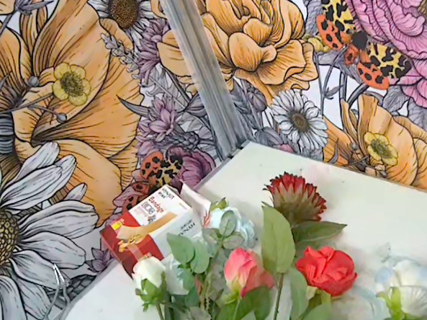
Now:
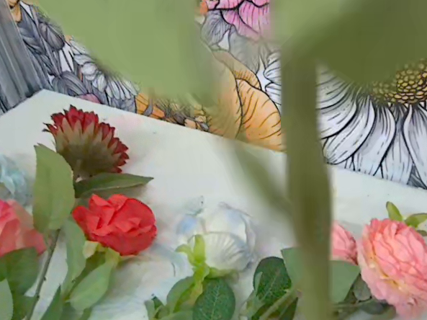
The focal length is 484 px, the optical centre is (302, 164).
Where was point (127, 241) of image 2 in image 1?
[337, 286]
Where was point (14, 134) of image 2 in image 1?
[235, 185]
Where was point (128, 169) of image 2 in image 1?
[326, 217]
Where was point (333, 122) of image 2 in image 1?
out of view
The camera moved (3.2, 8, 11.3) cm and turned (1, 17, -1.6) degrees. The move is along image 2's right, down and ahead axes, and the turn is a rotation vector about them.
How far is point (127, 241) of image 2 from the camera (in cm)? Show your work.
Match in image 1: (337, 286)
Lens distortion: small, but non-square pixels can throw off triangulation
Depth ≈ 47.0 cm
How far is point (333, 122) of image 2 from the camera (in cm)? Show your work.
Match in image 1: out of view, so can't triangulate
Depth ≈ 59.1 cm
